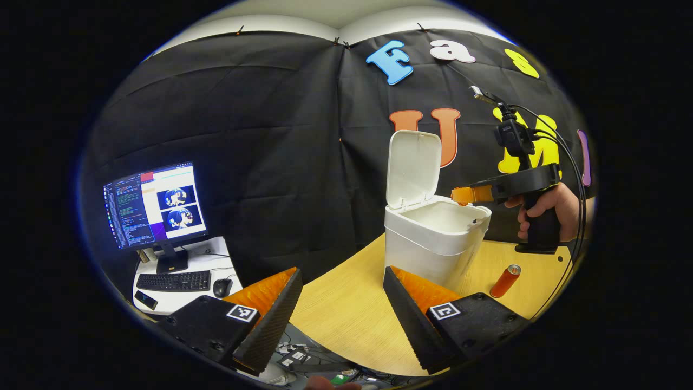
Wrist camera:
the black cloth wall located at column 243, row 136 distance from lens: 602 mm
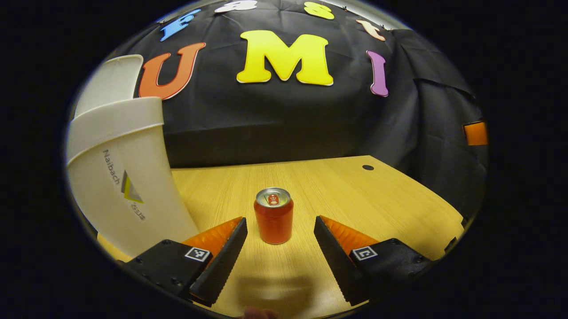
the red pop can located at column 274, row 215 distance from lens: 182 mm
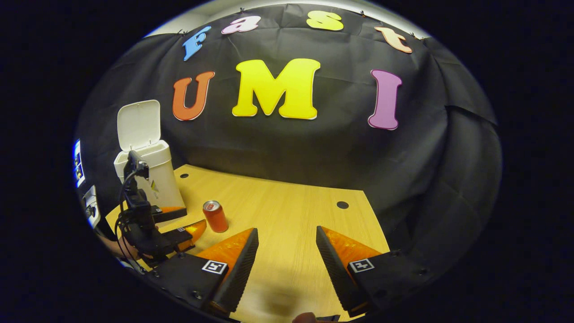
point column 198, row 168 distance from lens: 758 mm
